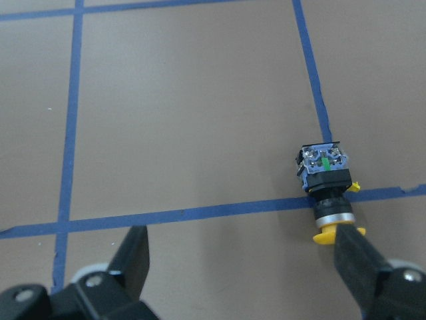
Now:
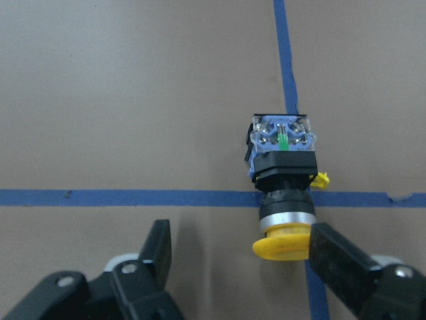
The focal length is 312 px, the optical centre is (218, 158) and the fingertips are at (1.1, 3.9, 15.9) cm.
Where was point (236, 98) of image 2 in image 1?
[283, 126]
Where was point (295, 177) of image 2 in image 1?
[337, 188]
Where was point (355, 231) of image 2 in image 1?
[379, 218]
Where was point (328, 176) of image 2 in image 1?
[359, 184]
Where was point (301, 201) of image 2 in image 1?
[343, 205]
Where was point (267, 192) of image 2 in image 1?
[319, 200]
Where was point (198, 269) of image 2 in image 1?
[276, 255]
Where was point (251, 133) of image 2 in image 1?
[303, 159]
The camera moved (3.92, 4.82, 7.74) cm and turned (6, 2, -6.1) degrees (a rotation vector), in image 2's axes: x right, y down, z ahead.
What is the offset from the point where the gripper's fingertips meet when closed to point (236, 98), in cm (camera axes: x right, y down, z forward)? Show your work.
Match in image 1: (283, 126)
Lens distortion: small
Without the rotation = (283, 126) rotated by (-6, -2, 6.1) degrees = (273, 165)
Shift in y = 165 - 98 = 67 px
Pixels from centre = 165 - 158 = 7 px
Depth = (focal length · move down - pixels from centre · move ahead) / shift = (312 · 4.82 - 7 · 7.74) / 67 = (1503.84 - 54.18) / 67 = 1449.66 / 67 = 21.6 cm
Right of the camera = (x - centre x) · depth / focal length = (236 - 218) · 21.6 / 312 = 1.2 cm
Down from the camera = (y - centre y) · depth / focal length = (98 - 158) · 21.6 / 312 = -4.2 cm
From the fingertips = (right, down, depth) - fingertips = (1.2, -4.2, 21.6) - (1.1, 3.9, 15.9) = (0.1, -8.1, 5.7) cm
Would closing now pinch that exact spot? no
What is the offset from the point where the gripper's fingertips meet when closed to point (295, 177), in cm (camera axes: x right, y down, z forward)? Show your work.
Match in image 1: (337, 188)
Lens distortion: small
Without the rotation = (337, 188) rotated by (-6, -2, 6.1) degrees = (321, 233)
Shift in y = 233 - 177 = 56 px
Pixels from centre = 233 - 158 = 75 px
Depth = (focal length · move down - pixels from centre · move ahead) / shift = (312 · 4.82 - 75 · 7.74) / 56 = (1503.84 - 580.5) / 56 = 923.34 / 56 = 16.5 cm
Right of the camera = (x - centre x) · depth / focal length = (295 - 218) · 16.5 / 312 = 4.1 cm
Down from the camera = (y - centre y) · depth / focal length = (177 - 158) · 16.5 / 312 = 1.0 cm
From the fingertips = (right, down, depth) - fingertips = (4.1, 1.0, 16.5) - (1.1, 3.9, 15.9) = (3.0, -2.9, 0.6) cm
Would closing now pinch that exact spot? no
